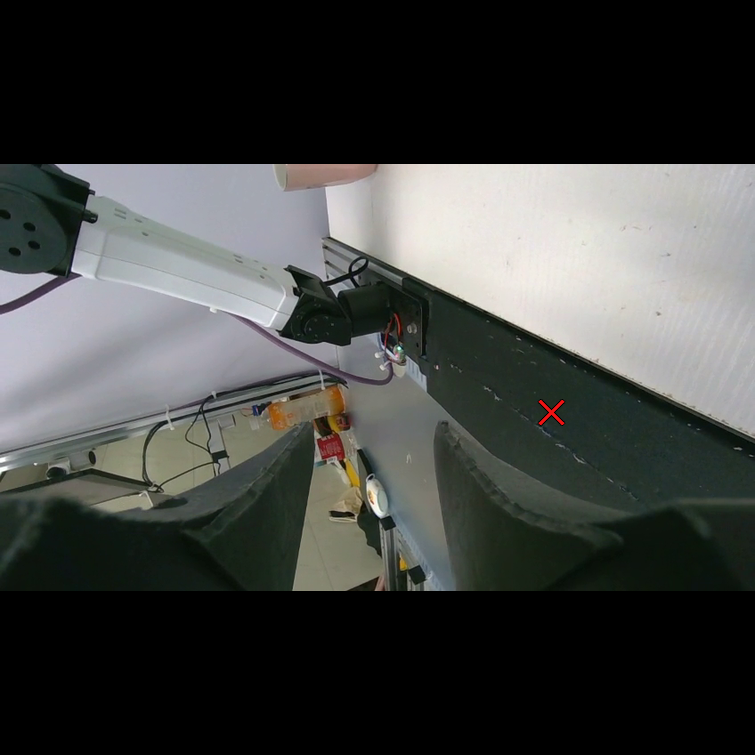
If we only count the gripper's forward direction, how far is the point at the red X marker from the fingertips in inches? Approximately 3.2 inches.
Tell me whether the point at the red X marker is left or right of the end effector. Right.
